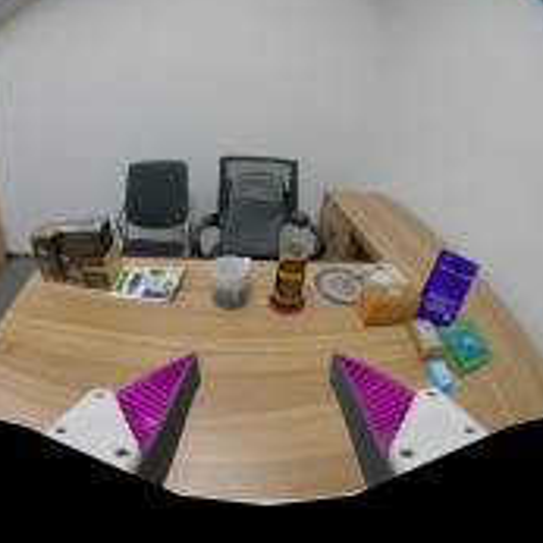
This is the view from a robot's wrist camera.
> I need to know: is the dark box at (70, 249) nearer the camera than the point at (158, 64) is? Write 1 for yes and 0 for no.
1
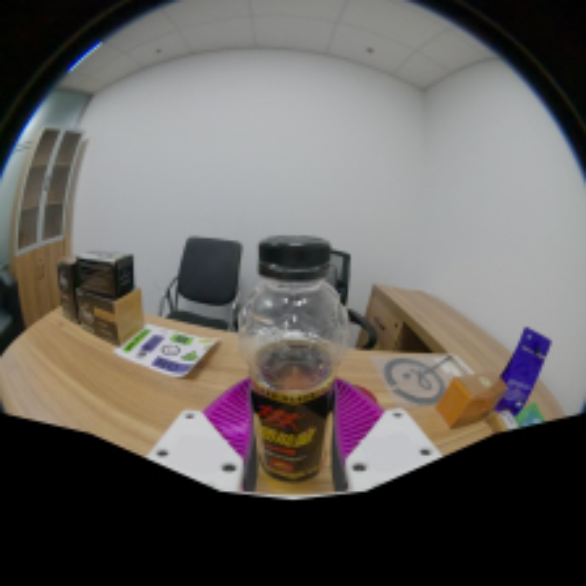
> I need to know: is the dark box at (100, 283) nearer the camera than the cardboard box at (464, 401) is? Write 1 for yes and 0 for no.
0
